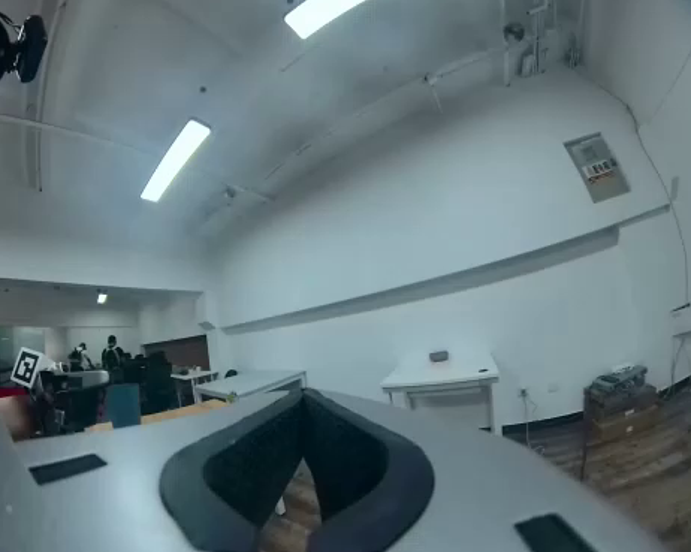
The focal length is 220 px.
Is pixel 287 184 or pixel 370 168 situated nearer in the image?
pixel 370 168

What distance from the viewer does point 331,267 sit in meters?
2.614

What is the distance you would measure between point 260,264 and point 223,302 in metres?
1.193

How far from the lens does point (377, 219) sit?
2.395 meters

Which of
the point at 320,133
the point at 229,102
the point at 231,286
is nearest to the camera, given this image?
the point at 229,102

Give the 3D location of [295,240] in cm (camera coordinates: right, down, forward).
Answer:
(-65.4, -48.1, 291.1)

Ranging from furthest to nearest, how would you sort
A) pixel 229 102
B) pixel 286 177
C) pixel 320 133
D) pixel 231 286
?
pixel 231 286 → pixel 286 177 → pixel 320 133 → pixel 229 102

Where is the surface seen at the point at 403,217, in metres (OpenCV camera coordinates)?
(0.588, -0.586, 2.267)

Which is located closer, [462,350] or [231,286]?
[462,350]

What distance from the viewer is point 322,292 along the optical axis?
2635 mm

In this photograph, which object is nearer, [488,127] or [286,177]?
[488,127]

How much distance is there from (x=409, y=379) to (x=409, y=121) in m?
2.606

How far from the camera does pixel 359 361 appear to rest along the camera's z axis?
8.257 ft

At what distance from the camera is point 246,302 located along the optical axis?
3.304 meters

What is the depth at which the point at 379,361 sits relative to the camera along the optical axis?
241.1cm

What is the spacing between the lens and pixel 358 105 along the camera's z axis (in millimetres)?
2058

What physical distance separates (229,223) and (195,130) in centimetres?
237.8

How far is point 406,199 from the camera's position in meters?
2.261

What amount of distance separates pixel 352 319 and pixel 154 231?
365.6 centimetres

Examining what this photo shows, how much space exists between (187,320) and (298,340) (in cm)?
350.1

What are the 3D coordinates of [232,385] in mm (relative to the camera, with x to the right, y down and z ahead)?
(-1287, 1291, 2251)

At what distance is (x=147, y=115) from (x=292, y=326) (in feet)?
10.334

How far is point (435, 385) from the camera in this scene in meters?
1.505
